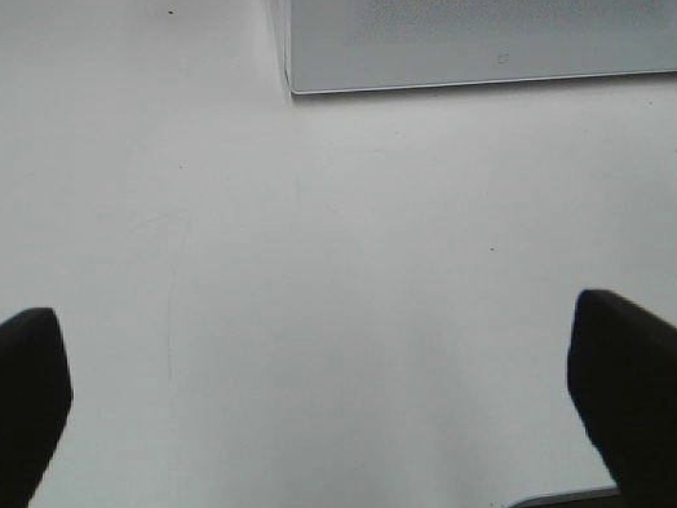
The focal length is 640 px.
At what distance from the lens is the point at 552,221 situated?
473 millimetres

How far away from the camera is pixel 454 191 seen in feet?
1.595

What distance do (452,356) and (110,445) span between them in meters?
0.206

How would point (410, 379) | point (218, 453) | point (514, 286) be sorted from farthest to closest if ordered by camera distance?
1. point (514, 286)
2. point (410, 379)
3. point (218, 453)

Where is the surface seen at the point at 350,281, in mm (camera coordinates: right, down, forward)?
(8, 18, 434)

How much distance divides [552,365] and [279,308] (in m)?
0.173

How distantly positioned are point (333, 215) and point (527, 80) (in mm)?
237

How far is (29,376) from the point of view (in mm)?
109

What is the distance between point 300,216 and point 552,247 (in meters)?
0.180

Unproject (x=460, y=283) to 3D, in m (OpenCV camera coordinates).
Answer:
(0.082, 0.020, 0.437)

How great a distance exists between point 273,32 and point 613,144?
1.055 feet

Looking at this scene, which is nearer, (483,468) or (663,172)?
(483,468)

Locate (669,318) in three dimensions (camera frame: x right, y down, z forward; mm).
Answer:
(214, 41, 428)

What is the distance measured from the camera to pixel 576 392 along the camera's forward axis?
0.122 meters

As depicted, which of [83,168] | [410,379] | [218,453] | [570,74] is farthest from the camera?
[570,74]

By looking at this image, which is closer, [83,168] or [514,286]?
[514,286]

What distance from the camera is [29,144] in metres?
0.498

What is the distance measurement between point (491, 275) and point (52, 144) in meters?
0.352

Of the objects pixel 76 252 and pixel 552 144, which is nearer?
pixel 76 252

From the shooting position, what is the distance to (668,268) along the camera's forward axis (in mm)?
452

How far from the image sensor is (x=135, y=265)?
433mm

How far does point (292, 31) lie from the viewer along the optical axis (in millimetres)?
474

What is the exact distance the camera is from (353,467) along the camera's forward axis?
0.361 meters
